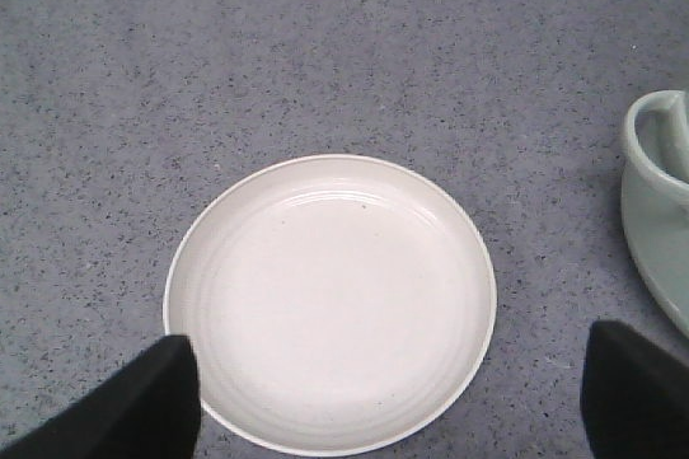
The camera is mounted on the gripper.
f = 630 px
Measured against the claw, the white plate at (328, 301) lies left.
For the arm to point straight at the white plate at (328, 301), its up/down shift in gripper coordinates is 124 mm down.
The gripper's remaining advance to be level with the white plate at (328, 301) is 243 mm.
